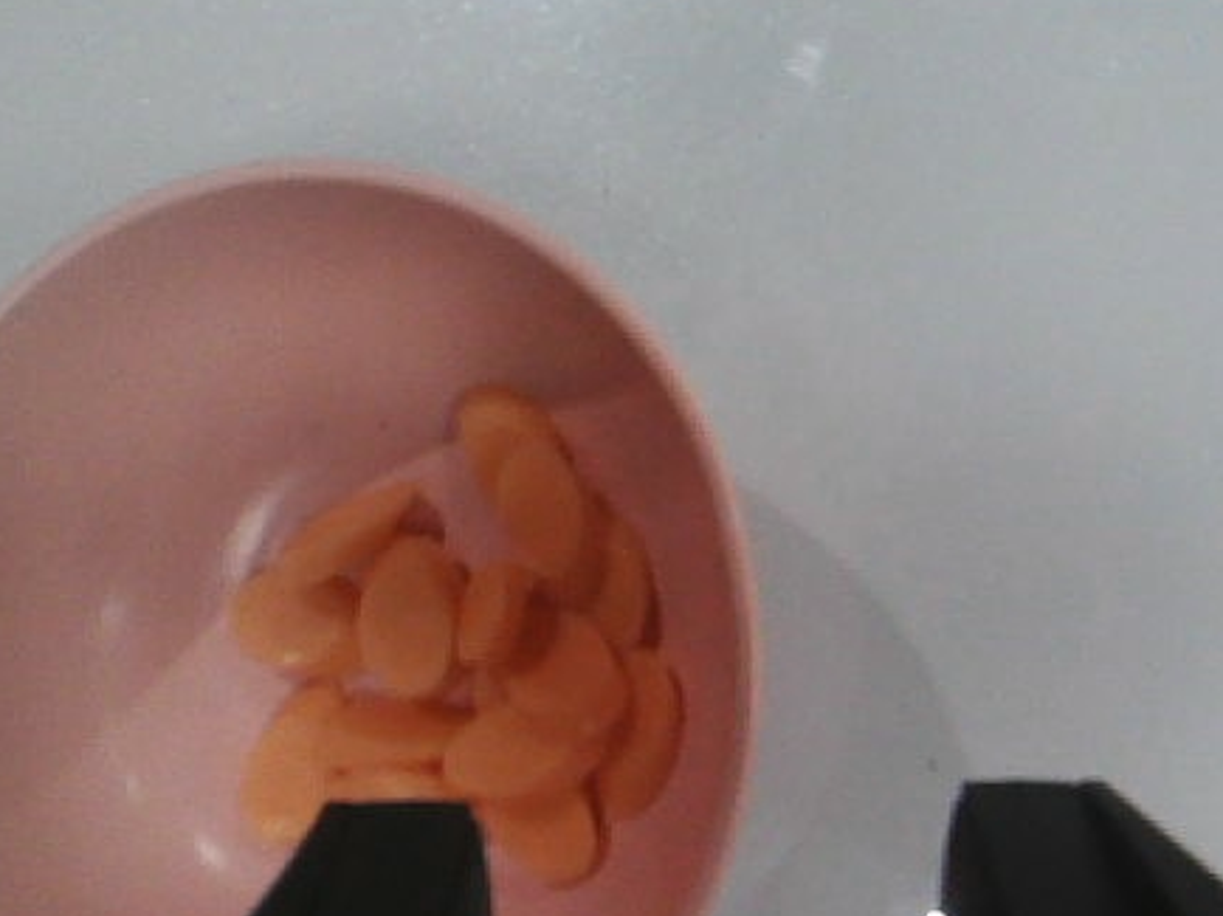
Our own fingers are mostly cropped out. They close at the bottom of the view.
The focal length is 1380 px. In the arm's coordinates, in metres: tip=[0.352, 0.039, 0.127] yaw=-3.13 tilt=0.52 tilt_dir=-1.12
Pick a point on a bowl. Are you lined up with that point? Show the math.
Bowl: at (40, 722)
Spot straight below the gripper: (881, 783)
Gap right in the picture ≈ -0.132 m
Gap up in the picture ≈ 0.014 m
Picture right, in the arm's axes = (cos(yaw), sin(yaw)) = (cos(-3.13), sin(-3.13)) = (-1.000, -0.012)
Picture up, in the arm's axes = (-sin(yaw), cos(yaw)) = (0.012, -1.000)
Move = gap right · picture right + gap up · picture up = -0.132 · (-1.000, -0.012) + 0.014 · (0.012, -1.000) = (0.132, -0.012) m
New position = tip + move = (0.352, 0.039) + (0.132, -0.012) = (0.484, 0.027) m
Length of the move = √(0.132² + (-0.012)²) = 0.133 m
Lined up (within 0.02 m)? 0.133 ≥ 0.02, so no
